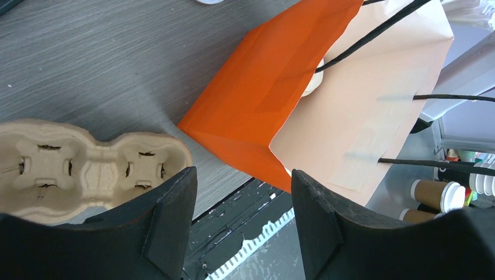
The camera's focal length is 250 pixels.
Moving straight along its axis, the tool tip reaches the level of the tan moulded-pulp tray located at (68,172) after 8.3 cm.
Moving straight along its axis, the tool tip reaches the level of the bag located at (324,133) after 13.0 cm.
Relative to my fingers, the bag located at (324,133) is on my right.
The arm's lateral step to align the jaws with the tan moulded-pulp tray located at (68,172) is 21.4 cm left.
